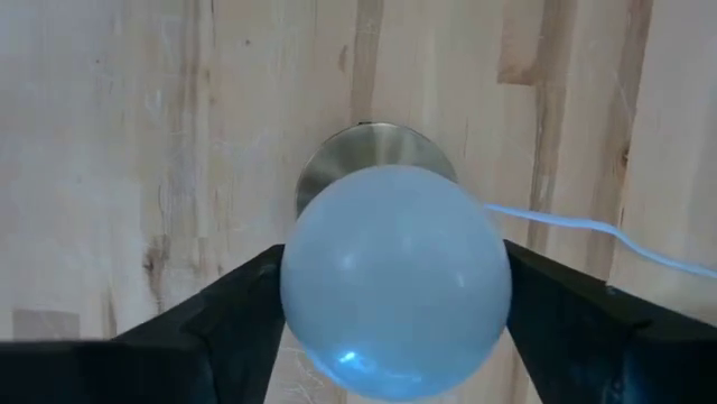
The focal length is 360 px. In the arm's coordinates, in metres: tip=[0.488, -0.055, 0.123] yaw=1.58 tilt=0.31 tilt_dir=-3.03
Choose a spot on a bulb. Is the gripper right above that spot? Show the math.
Bulb: pixel (392, 281)
Where the gripper would land: (390, 263)
Offset right in the picture ≈ -0.001 m
Offset up in the picture ≈ 0.002 m
Picture right, in the arm's axes = (cos(yaw), sin(yaw)) = (cos(1.58), sin(1.58)) = (-0.009, 1.000)
Picture up, in the arm's axes = (-sin(yaw), cos(yaw)) = (-1.000, -0.009)
Move = offset right · picture right + offset up · picture up = -0.001 · (-0.009, 1.000) + 0.002 · (-1.000, -0.009) = (-0.002, -0.001) m
New position = tip + move = (0.488, -0.055) + (-0.002, -0.001) = (0.486, -0.056) m
Length of the move = √((-0.002)² + (-0.001)²) = 0.002 m
Lined up (within 0.02 m)? 0.002 < 0.02, so yes
